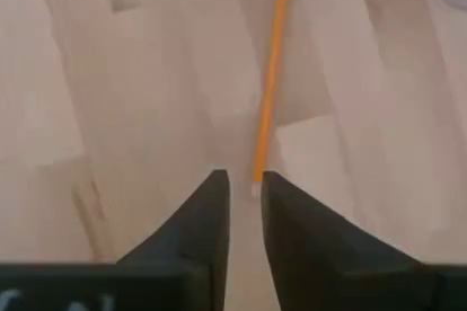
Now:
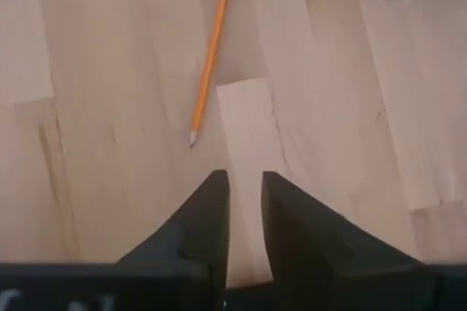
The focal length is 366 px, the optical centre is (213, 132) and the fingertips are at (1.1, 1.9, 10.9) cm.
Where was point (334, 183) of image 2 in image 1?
[412, 226]
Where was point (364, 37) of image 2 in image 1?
[440, 57]
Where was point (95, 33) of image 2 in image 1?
[126, 74]
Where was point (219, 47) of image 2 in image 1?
[277, 81]
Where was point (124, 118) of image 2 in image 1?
[172, 174]
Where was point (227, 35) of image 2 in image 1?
[284, 66]
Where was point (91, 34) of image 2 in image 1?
[122, 76]
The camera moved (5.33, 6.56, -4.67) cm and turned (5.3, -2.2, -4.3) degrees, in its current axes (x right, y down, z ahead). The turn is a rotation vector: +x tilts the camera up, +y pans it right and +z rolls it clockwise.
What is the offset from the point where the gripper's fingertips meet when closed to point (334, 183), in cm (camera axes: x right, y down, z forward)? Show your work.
Same point in image 1: (412, 226)
Lens distortion: small
Without the rotation = (412, 226) rotated by (-5.3, 2.2, 4.3) degrees = (428, 282)
Shift in y = 282 - 183 = 99 px
Pixels from centre = 282 - 132 = 150 px
Depth = (focal length * move down - pixels from centre * move ahead) / shift = (366 * 6.56 - 150 * (-4.67)) / 99 = (2400.96 - (-700.5)) / 99 = 3101.46 / 99 = 31.3 cm
Right of the camera = (x - centre x) * depth / focal length = (334 - 213) * 31.3 / 366 = 10.3 cm
Down from the camera = (y - centre y) * depth / focal length = (183 - 132) * 31.3 / 366 = 4.4 cm
Offset = (right, down, depth) - fingertips = (10.3, 4.4, 31.3) - (1.1, 1.9, 10.9) = (9.2, 2.5, 20.4) cm
Between the fingers? no
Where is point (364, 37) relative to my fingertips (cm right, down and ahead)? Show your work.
Same point in image 1: (440, 57)
Lens distortion: small
Without the rotation = (440, 57) rotated by (-5.3, 2.2, 4.3) degrees = (461, 108)
Shift in x = 461 - 364 = 97 px
Pixels from centre = 461 - 213 = 248 px
Depth = (focal length * move right - pixels from centre * move ahead) / shift = (366 * 5.33 - 248 * (-4.67)) / 97 = (1950.78 - (-1158.16)) / 97 = 3108.94 / 97 = 32.1 cm
Right of the camera: about 13.4 cm
Down from the camera: about -8.4 cm
Offset = (right, down, depth) - fingertips = (13.4, -8.4, 32.1) - (1.1, 1.9, 10.9) = (12.3, -10.3, 21.2) cm
Between the fingers? no
